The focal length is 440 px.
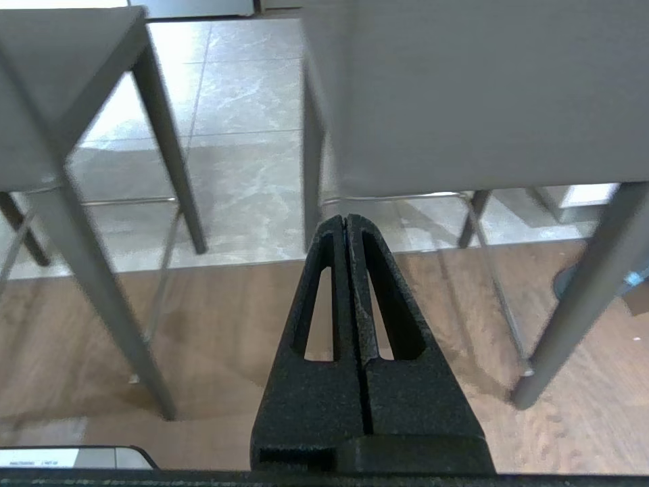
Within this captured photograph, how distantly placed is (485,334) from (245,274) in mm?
557

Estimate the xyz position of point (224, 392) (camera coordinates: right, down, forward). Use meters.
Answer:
(-0.194, 0.291, 0.846)

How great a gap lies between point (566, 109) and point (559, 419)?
663 mm

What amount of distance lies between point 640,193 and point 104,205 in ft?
3.949

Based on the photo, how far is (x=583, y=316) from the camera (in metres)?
0.620

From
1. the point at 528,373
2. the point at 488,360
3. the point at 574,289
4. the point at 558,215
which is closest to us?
the point at 574,289

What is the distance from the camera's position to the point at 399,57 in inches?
12.97

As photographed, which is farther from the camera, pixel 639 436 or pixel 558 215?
pixel 558 215

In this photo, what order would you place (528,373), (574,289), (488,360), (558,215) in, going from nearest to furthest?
1. (574,289)
2. (528,373)
3. (488,360)
4. (558,215)

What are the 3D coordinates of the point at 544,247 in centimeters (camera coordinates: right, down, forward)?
(56.1, 1.1, 112.5)

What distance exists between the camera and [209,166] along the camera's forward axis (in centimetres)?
135.0

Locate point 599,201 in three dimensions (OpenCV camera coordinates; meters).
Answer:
(0.677, -0.104, 1.085)

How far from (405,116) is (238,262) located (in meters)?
0.776

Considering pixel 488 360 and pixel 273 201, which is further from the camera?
pixel 273 201

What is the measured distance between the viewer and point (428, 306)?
99.2cm

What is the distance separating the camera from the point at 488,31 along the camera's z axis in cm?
32.2

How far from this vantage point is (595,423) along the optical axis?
2.660ft

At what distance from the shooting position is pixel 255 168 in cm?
134.7

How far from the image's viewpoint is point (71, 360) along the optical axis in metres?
0.875

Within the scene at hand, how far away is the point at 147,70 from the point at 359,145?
52.0cm

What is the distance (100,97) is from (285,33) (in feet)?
5.855

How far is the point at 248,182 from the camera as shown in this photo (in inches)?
51.03

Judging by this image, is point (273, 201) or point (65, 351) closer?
point (65, 351)
